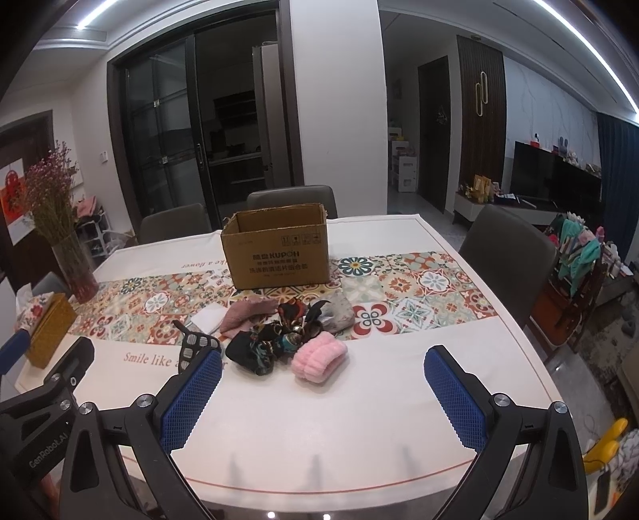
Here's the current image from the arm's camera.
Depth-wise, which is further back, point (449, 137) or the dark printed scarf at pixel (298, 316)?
Point (449, 137)
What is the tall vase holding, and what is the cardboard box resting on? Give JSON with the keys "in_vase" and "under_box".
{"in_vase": "a bunch of pinkish-purple flowers", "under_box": "the dining table with its patterned covering"}
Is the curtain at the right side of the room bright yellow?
No, it's dark blue.
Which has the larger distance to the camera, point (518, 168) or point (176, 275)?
Point (518, 168)
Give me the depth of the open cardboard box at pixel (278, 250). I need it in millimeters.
519 mm
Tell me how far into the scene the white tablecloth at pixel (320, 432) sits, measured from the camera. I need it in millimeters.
294 mm
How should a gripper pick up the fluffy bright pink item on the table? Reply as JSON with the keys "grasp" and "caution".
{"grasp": "close the jaws around the middle of the soft bundle from above", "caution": "lift it slowly so it doesn't catch on the dark fabric beside it"}
